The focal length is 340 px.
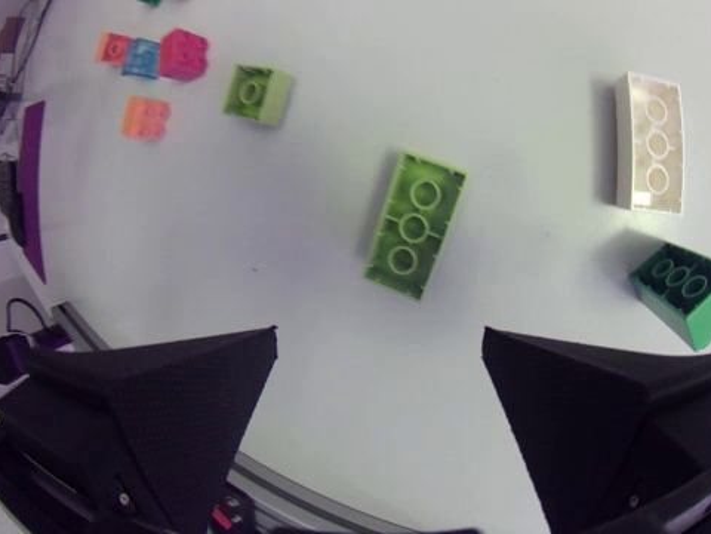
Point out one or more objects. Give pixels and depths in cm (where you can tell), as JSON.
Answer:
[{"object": "large dark green brick", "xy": [688, 292]}, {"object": "large lime brick", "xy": [412, 223], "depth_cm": 15.4}, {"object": "large white brick", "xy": [653, 140], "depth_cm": 9.6}]

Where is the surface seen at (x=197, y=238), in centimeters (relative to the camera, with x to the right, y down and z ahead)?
(-11.7, -2.0, 23.0)

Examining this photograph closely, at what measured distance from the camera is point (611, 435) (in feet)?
0.151

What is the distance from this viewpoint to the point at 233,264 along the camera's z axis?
22.2 centimetres

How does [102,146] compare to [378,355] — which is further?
[102,146]

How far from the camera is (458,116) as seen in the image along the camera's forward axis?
0.483 feet

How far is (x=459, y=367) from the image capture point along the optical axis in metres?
0.179

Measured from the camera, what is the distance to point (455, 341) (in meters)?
0.176

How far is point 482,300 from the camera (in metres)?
0.165

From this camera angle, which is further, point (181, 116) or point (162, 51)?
point (181, 116)

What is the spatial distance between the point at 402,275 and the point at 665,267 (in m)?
0.137

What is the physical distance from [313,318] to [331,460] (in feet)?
0.413

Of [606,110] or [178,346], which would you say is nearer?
[178,346]

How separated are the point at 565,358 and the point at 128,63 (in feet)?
1.053

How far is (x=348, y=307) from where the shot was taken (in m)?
0.195

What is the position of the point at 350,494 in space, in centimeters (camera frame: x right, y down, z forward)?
(-0.9, 19.5, 24.2)

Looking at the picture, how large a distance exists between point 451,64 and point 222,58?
0.154 metres

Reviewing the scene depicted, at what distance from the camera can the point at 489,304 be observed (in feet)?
0.539
